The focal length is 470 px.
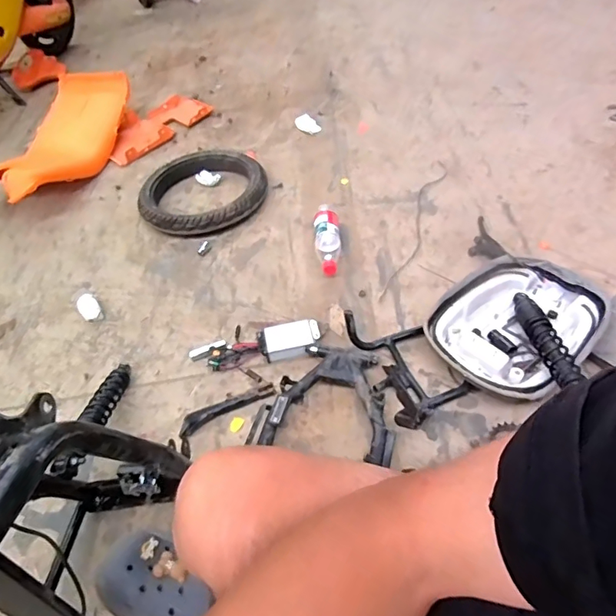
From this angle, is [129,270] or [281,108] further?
[281,108]

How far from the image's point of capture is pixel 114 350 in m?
1.016

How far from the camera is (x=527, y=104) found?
1.513 metres

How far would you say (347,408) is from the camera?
878 mm

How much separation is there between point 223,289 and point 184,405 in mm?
312

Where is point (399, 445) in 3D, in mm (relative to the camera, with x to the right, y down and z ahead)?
(161, 240, 820)

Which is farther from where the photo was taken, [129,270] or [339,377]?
[129,270]

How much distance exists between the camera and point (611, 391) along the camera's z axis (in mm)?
195

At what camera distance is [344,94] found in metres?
1.700

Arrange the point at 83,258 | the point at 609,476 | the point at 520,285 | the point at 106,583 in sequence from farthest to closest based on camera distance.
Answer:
the point at 83,258 > the point at 520,285 > the point at 106,583 > the point at 609,476

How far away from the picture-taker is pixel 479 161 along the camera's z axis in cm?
133.1

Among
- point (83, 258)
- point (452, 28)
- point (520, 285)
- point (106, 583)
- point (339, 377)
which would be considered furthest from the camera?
point (452, 28)

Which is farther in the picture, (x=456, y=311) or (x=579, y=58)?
(x=579, y=58)

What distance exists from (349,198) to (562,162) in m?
0.601

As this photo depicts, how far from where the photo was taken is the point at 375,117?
1586 millimetres

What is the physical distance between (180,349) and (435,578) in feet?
2.780

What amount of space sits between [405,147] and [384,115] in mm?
253

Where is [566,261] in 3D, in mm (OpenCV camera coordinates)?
(582, -105, 1056)

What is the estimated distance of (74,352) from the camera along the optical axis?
1.022 m

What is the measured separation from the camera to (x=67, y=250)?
125.5 cm

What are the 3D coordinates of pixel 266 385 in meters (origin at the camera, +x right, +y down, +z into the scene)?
(-0.079, 0.150, 0.905)

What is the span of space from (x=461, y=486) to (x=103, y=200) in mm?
1414

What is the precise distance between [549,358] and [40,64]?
2.281m
